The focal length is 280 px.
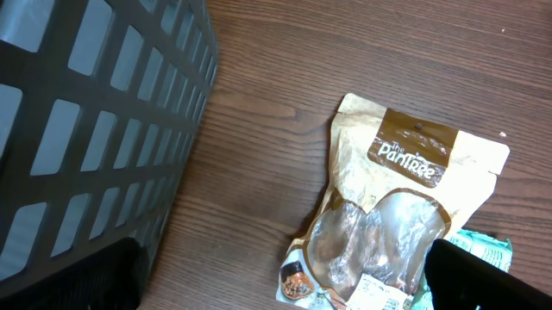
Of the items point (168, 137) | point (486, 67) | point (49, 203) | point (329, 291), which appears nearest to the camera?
point (49, 203)

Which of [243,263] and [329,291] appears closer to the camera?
[329,291]

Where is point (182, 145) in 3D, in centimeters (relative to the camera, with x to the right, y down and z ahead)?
(-8.9, -1.0, 26.5)

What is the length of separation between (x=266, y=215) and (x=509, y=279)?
248 millimetres

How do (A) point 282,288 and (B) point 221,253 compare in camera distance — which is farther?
(B) point 221,253

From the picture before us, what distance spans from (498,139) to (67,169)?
368 mm

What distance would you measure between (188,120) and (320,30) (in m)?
0.173

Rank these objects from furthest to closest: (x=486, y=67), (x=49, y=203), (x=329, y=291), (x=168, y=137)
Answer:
(x=486, y=67) → (x=329, y=291) → (x=168, y=137) → (x=49, y=203)

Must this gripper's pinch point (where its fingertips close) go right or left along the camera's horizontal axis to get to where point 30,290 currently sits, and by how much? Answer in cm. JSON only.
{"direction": "left", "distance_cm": 5.2}

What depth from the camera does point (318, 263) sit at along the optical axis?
0.269 meters

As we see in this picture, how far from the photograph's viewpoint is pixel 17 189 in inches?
3.87

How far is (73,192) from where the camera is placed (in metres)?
0.128

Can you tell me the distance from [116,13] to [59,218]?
9.4 centimetres

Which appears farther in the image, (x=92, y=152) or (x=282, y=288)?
(x=282, y=288)

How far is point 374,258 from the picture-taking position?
26.2cm

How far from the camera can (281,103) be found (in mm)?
304

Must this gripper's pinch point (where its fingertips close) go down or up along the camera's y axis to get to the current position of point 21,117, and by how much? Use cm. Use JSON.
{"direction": "up", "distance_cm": 4.6}

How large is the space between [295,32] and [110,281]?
0.959 ft

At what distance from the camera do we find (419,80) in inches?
11.75

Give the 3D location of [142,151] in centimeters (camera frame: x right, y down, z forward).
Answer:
(-8.9, -0.3, 18.5)

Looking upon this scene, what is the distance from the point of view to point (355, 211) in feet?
0.860

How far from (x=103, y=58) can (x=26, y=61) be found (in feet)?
0.116

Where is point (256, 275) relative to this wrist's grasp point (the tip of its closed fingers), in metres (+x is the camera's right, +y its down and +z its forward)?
(-0.021, 0.095, 0.205)

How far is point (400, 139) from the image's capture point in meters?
0.265

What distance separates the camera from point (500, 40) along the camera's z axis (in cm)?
29.6

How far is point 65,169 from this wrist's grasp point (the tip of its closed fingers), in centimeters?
9.6

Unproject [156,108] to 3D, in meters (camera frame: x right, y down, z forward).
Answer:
(-0.079, -0.031, 0.184)
